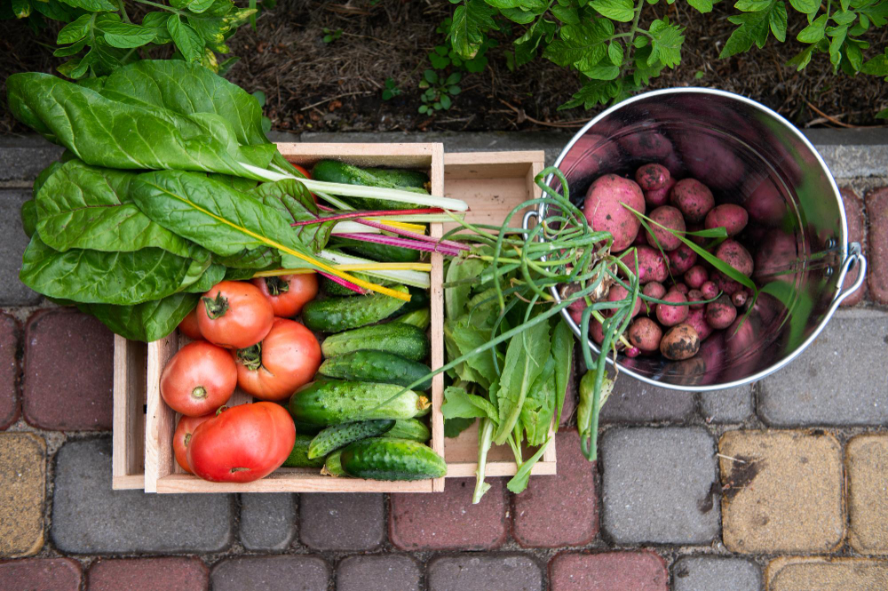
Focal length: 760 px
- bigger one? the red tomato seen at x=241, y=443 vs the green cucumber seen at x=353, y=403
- Larger one: the green cucumber.
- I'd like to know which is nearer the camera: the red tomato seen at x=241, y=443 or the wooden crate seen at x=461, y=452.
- The red tomato is closest.
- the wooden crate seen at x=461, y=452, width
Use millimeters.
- That'd be about 368 mm.
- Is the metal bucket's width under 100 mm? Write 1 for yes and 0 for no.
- 0
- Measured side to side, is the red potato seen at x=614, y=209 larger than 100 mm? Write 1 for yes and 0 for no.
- 0
